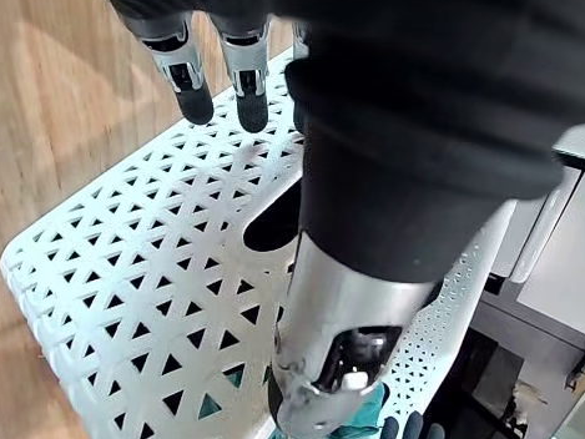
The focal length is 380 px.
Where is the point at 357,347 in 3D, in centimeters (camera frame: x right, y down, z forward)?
(1.2, 2.4, 7.1)

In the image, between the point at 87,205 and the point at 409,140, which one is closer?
the point at 409,140

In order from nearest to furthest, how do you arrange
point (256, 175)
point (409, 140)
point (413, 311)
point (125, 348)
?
point (409, 140)
point (413, 311)
point (125, 348)
point (256, 175)

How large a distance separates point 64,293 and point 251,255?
0.074 m

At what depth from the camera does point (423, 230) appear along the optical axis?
55 mm

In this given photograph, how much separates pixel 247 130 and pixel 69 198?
9.7 cm

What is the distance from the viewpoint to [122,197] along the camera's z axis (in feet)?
0.569

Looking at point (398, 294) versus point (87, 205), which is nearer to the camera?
point (398, 294)

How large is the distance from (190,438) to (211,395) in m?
0.012

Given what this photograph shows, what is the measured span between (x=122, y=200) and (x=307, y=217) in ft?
0.445

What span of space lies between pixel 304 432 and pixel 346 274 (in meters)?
0.054

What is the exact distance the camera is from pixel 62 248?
0.164 meters

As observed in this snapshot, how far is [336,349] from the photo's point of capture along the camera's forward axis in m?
0.072

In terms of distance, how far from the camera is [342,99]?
50 mm

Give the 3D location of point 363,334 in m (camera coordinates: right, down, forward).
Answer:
(0.013, 0.021, 0.069)

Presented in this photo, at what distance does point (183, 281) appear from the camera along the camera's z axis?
5.20 inches

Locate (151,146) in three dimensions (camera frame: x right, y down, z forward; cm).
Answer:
(-7.8, -4.0, 20.3)

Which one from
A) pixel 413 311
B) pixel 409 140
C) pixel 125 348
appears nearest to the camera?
pixel 409 140

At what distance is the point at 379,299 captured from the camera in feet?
0.211

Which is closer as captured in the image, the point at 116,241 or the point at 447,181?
the point at 447,181

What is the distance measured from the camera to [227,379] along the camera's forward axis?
114 millimetres

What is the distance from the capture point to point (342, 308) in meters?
0.066

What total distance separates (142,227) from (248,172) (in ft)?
0.171
